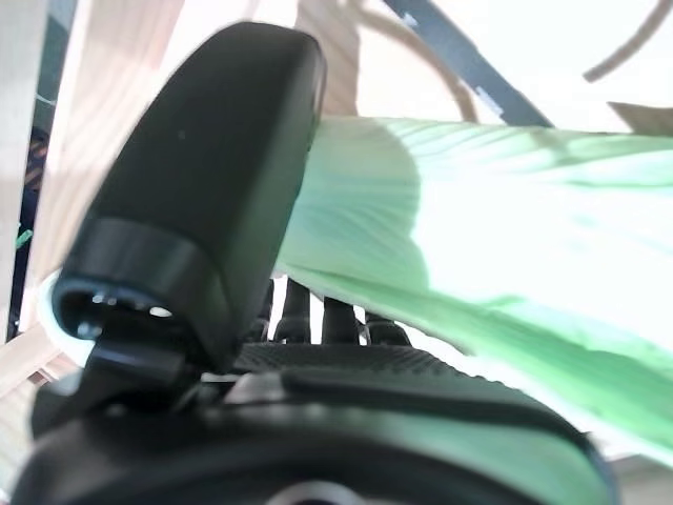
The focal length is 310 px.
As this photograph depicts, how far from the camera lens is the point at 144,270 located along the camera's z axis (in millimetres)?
51

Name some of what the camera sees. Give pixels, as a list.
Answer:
- cabbage (485, 231)

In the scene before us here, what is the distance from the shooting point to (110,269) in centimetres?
5.1

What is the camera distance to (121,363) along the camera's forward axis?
0.176ft

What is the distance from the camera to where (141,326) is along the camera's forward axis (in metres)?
0.06

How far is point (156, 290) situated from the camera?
5.1 cm

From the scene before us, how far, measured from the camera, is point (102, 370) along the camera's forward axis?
0.05 m
